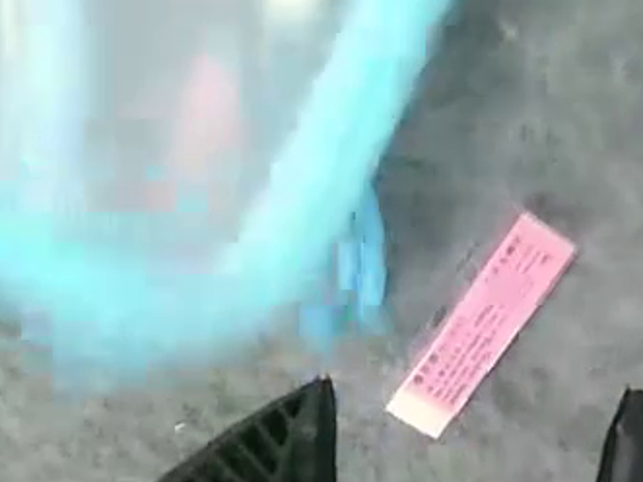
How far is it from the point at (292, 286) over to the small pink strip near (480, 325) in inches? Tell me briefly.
About 1.9 inches apart.
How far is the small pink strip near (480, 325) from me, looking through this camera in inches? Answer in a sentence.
The camera is 8.1 inches from the small pink strip near (480, 325).
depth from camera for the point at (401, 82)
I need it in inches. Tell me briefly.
Close to 8.2 inches.
